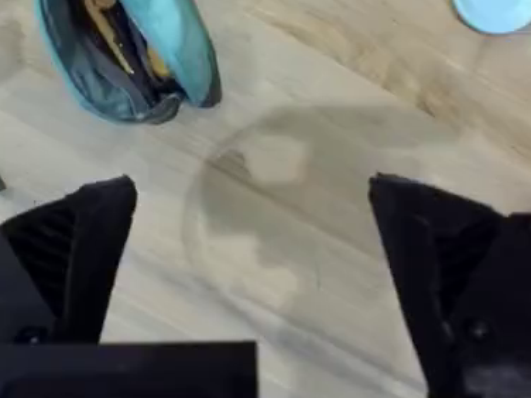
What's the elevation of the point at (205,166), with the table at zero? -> about 0.000 meters
